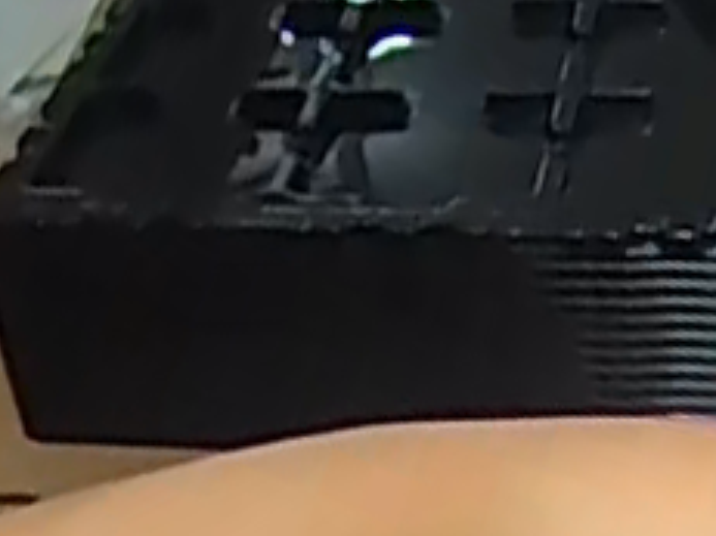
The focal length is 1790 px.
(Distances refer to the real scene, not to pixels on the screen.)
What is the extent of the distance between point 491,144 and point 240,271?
0.129 meters

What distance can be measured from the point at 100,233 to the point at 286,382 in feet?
0.310

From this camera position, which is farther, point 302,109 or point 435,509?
point 302,109

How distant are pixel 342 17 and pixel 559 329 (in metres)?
0.211

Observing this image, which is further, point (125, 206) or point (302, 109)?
point (302, 109)

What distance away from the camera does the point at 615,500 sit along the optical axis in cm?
32.4

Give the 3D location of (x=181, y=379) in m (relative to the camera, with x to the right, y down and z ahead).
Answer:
(-0.070, 0.045, 0.730)

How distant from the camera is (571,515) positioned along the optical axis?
1.051 feet

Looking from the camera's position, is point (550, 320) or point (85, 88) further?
point (85, 88)

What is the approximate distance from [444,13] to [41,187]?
0.211 m

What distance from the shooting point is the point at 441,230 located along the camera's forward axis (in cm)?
65.2

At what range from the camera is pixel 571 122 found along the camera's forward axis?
2.391 ft

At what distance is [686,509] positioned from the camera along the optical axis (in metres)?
0.325

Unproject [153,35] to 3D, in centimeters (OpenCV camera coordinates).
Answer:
(-9.0, -10.3, 80.8)

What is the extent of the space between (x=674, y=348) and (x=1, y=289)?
26.4 centimetres

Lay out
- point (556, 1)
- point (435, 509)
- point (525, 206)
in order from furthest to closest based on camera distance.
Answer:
1. point (556, 1)
2. point (525, 206)
3. point (435, 509)

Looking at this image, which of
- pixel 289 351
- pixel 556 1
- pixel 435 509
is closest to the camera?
pixel 435 509

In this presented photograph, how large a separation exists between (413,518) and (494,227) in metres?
0.341

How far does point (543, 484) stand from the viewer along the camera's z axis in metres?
0.323

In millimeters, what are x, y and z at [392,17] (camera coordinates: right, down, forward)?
(15, -114, 811)

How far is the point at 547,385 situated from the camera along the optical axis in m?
0.695

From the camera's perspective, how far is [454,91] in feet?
2.498

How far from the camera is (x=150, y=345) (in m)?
0.725
